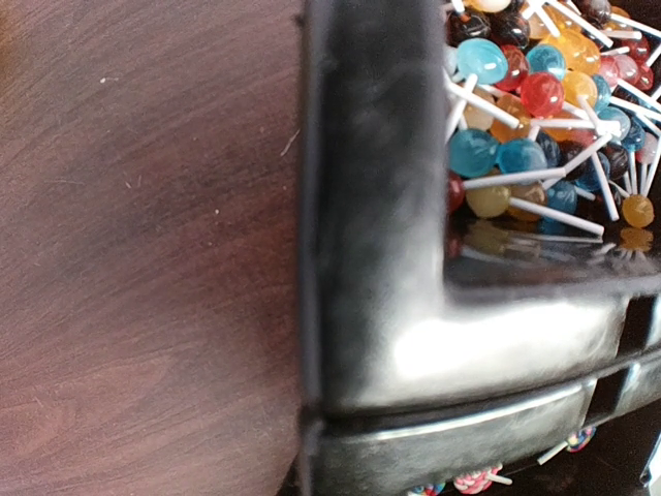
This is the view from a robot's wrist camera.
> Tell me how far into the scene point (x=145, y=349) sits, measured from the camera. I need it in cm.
14.5 centimeters
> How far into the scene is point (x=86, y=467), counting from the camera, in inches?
5.8 inches
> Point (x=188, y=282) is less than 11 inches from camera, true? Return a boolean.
true
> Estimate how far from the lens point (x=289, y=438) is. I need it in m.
0.163 meters
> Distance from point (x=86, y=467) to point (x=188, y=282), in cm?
14.5 centimeters
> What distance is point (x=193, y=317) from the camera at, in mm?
148 millimeters
